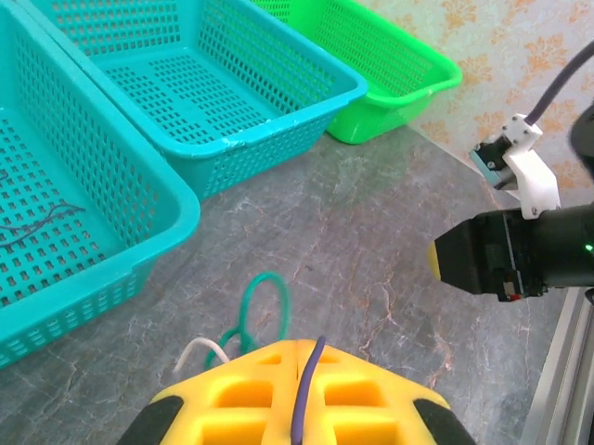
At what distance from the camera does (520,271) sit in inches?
9.96

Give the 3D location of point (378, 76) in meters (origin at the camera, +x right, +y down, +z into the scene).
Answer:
(0.154, -0.265, 0.654)

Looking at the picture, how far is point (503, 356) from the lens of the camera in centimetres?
35.2

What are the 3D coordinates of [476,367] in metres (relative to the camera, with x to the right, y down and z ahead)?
(0.170, 0.134, 0.335)

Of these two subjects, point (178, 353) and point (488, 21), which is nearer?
point (178, 353)

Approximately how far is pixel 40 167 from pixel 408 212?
409 mm

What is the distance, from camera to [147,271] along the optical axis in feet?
0.871

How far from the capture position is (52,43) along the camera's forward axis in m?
0.319

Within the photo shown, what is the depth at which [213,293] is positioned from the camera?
31.8cm

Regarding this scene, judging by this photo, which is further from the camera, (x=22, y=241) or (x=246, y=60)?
(x=246, y=60)

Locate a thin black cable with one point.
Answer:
(37, 223)

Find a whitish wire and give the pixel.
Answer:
(200, 340)

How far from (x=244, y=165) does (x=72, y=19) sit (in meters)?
0.303

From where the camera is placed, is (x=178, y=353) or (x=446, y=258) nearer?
(x=178, y=353)

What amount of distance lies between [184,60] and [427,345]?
508 millimetres

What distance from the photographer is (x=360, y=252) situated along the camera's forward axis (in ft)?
1.291

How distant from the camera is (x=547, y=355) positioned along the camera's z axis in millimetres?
365

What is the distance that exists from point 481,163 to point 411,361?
7.07 inches

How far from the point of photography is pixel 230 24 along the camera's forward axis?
1.675ft
